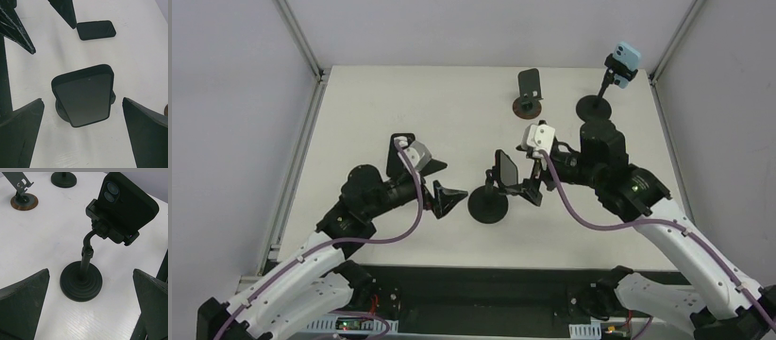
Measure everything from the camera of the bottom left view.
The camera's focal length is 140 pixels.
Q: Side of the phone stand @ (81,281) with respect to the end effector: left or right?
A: Pretty sure it's left.
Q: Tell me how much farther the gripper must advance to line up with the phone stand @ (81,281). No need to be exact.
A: The phone stand @ (81,281) is 4in ahead.
